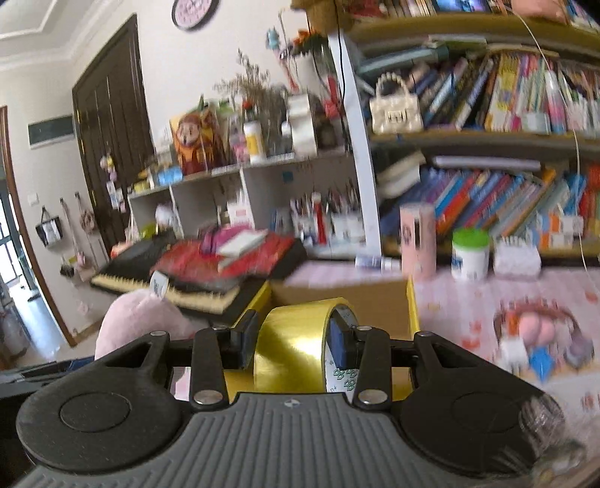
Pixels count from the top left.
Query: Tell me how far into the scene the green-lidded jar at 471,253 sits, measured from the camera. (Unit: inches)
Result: 19.6 inches
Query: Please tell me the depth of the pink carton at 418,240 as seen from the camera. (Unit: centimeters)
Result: 55.4 centimeters
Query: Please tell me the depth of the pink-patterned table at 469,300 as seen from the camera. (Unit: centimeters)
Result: 47.4 centimeters
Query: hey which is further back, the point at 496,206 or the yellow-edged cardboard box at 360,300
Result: The point at 496,206
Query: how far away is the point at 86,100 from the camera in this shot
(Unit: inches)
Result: 62.6 inches
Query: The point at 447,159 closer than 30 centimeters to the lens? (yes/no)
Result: No
